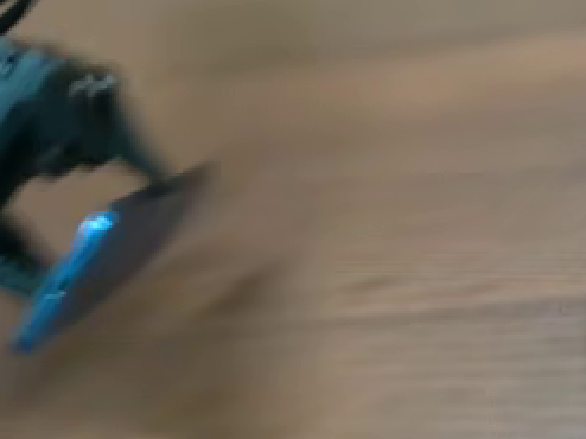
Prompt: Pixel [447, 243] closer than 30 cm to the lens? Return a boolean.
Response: false

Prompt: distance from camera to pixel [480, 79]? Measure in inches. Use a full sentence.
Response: Seen from the camera, pixel [480, 79] lies at a depth of 23.1 in.

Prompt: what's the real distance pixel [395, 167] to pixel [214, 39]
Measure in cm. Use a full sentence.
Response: The distance separating pixel [395, 167] and pixel [214, 39] is roughly 26.8 cm.

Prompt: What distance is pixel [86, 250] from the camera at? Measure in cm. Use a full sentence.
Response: The distance from the camera to pixel [86, 250] is 31.5 cm.

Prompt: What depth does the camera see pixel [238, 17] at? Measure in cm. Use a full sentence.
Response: Along the camera's viewing axis, pixel [238, 17] is 70.4 cm out.

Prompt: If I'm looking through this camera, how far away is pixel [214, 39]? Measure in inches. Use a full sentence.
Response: From the lens, pixel [214, 39] is about 28.8 in away.

